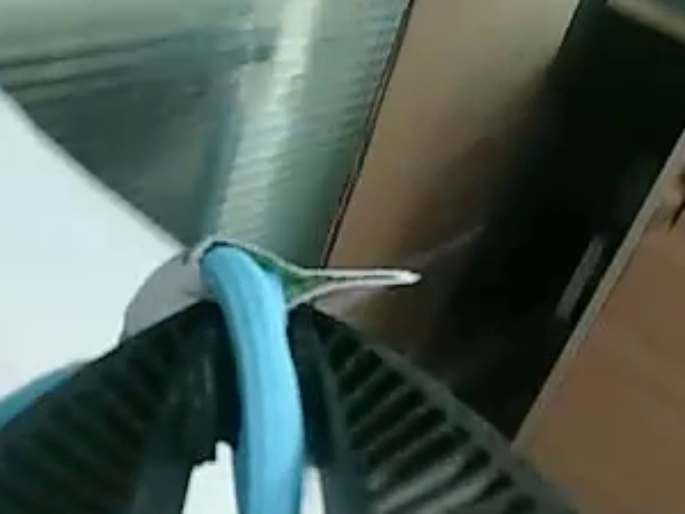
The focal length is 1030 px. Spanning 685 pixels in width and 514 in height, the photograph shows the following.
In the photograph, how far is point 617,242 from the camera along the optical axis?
188.6 cm

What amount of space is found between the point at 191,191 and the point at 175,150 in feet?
0.225

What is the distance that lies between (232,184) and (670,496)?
0.662 m

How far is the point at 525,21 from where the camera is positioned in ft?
4.514

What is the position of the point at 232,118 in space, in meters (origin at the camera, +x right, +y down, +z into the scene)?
(-0.114, -0.144, 1.061)

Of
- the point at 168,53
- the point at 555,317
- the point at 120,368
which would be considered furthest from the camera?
the point at 555,317

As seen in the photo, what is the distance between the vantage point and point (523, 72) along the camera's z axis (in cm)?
145.3

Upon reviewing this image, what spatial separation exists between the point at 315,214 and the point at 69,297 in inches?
27.00

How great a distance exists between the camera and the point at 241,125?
1077 mm

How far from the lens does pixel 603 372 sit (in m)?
1.294

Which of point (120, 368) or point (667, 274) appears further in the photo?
point (667, 274)

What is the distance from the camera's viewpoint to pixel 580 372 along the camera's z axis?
1309 millimetres

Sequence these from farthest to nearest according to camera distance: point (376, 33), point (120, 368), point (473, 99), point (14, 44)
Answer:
point (473, 99)
point (376, 33)
point (14, 44)
point (120, 368)

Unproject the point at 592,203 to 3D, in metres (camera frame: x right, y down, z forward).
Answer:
(0.451, -0.098, 1.878)

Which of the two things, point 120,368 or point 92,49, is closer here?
point 120,368

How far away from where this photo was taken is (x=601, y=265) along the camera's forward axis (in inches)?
75.14

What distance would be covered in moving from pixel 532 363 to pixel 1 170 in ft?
4.536

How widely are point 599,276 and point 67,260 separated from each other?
143.4 centimetres

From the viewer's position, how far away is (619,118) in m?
1.771

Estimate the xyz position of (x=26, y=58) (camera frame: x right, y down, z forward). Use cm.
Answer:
(-25.8, -16.1, 82.6)

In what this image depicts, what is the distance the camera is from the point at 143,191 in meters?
1.029

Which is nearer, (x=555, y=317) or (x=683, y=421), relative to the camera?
(x=683, y=421)

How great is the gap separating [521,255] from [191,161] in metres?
0.939
